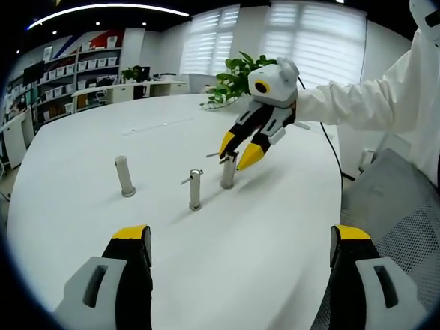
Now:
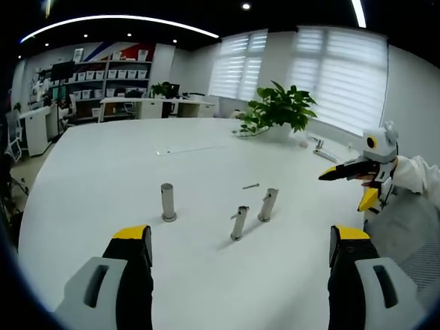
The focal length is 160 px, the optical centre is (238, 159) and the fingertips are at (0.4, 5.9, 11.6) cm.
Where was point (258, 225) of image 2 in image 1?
[220, 192]
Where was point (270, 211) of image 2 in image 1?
[232, 177]
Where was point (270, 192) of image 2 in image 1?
[228, 155]
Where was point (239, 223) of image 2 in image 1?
[194, 189]
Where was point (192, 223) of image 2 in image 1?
[151, 196]
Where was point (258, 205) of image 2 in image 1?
[220, 172]
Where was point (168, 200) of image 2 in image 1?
[124, 174]
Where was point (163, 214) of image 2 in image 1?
[122, 190]
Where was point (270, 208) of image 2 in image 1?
[232, 173]
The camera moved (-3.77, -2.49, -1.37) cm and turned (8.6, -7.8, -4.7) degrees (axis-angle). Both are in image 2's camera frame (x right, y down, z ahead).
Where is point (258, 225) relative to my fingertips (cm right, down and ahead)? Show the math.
In image 1: (220, 192)
Lens distortion: too large to triangulate
Depth by eye ≈ 27.1 cm
Right of the camera ≈ 3.7 cm
Down from the camera ≈ 12.0 cm
Offset = (right, down, depth) - fingertips = (3.7, 12.0, 27.1) - (0.4, 5.9, 11.6) = (3.3, 6.1, 15.5) cm
Between the fingers? no
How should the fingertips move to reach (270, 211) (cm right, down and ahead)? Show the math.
In image 1: (232, 177)
Lens distortion: too large to triangulate
Depth by eye ≈ 27.9 cm
Right of the camera ≈ 5.8 cm
Down from the camera ≈ 9.6 cm
Offset = (right, down, depth) - fingertips = (5.8, 9.6, 27.9) - (0.4, 5.9, 11.6) = (5.4, 3.7, 16.3) cm
Between the fingers? no
